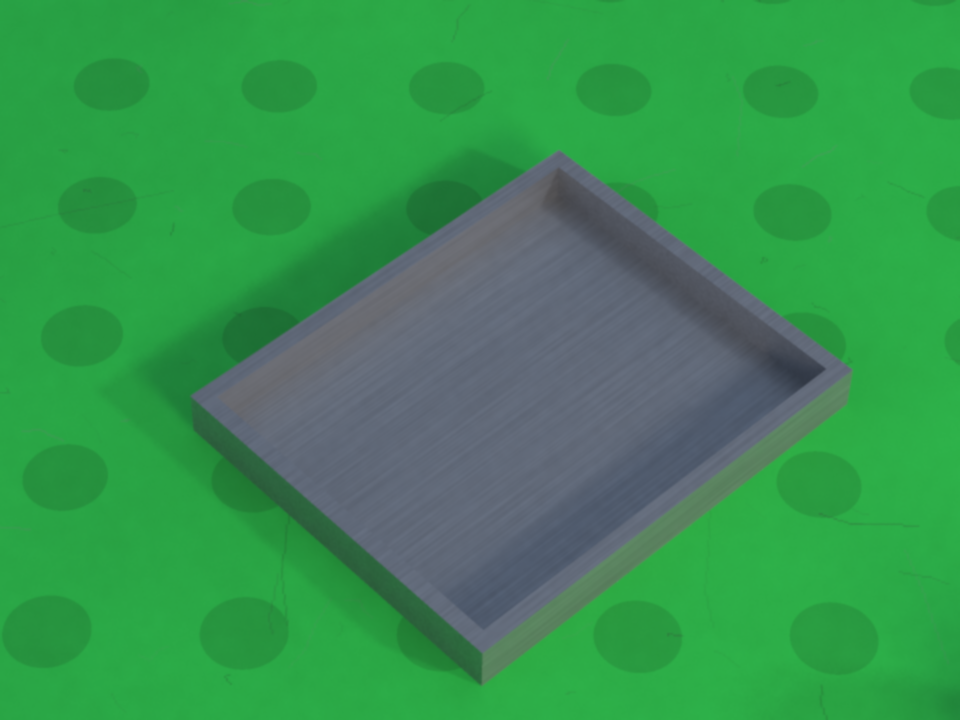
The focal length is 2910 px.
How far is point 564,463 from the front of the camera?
0.791 meters

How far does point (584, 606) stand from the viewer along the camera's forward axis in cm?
76.3

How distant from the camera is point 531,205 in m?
0.850

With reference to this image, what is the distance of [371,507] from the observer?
78.0cm

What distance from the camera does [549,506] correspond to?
781 mm

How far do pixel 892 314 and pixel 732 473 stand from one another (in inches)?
3.29

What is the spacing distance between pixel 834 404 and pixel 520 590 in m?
0.108

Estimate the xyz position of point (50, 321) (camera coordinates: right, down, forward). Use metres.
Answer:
(-0.122, -0.011, 0.826)

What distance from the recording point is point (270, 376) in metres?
0.803

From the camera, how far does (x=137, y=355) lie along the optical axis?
0.818 meters

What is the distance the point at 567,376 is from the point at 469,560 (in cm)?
7.0

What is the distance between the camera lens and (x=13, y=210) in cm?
85.4

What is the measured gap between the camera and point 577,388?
0.808m

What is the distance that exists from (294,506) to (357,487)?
19 millimetres

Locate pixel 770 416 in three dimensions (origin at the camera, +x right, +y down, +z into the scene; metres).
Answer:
(0.079, 0.015, 0.788)

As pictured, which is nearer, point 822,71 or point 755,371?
point 755,371

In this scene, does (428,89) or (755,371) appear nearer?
(755,371)

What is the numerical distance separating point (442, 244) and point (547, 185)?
0.042 meters

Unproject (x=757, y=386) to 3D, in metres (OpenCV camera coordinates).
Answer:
(0.077, 0.007, 0.810)

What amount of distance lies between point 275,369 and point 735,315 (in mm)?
130
